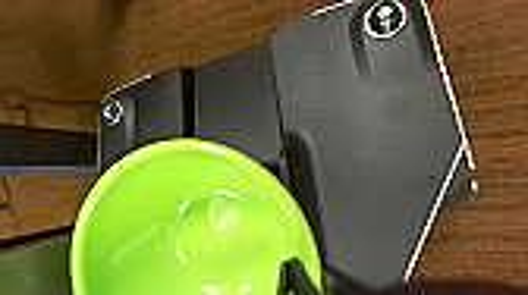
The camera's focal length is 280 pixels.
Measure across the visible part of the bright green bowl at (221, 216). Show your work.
Real size ≈ 11.4 cm
Edge pixels: (80, 216), (303, 216)
Apparent size = 303 − 80 = 223 px
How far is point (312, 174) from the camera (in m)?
0.41
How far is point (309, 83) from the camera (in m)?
0.44
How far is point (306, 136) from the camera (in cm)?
42.1
